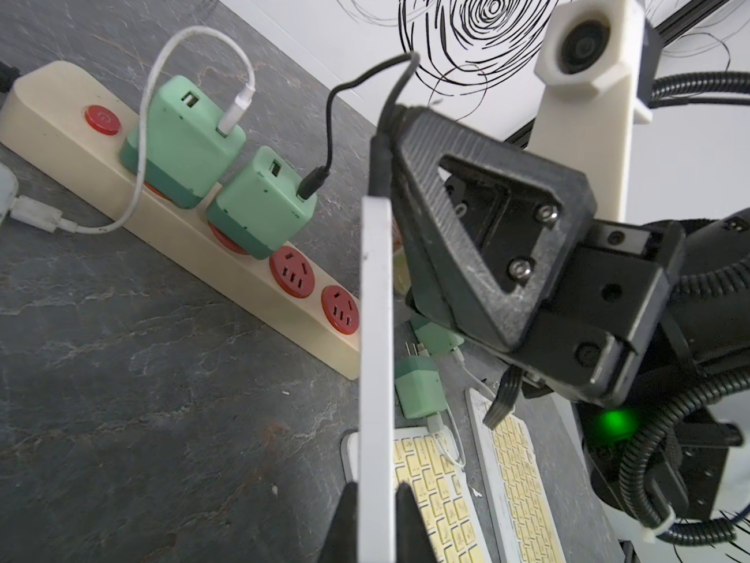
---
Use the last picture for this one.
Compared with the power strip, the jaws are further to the right in the image.
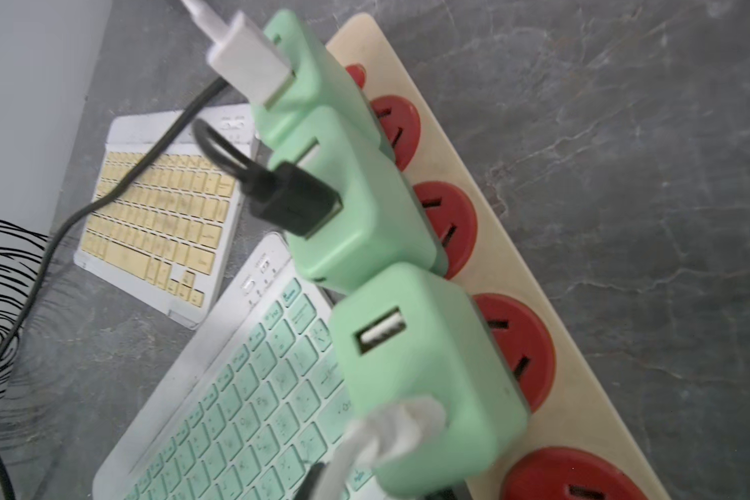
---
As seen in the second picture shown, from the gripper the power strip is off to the right.
